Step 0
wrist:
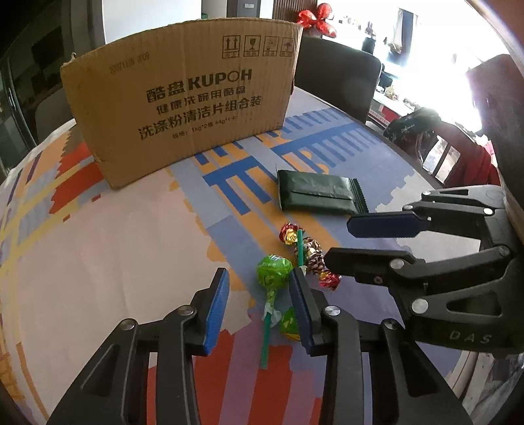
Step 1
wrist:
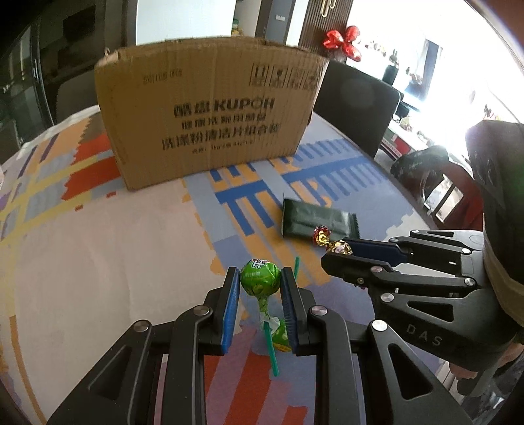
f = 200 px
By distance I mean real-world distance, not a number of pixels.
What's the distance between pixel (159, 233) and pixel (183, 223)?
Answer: 2.7 centimeters
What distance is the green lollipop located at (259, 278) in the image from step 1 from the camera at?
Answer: 11.3 centimeters
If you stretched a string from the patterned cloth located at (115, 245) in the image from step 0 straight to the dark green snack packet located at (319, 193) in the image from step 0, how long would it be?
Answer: 19.4 centimeters
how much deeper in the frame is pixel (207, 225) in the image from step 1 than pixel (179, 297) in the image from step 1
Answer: 4.3 centimeters
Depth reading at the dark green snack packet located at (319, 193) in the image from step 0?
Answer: 17.9 centimeters
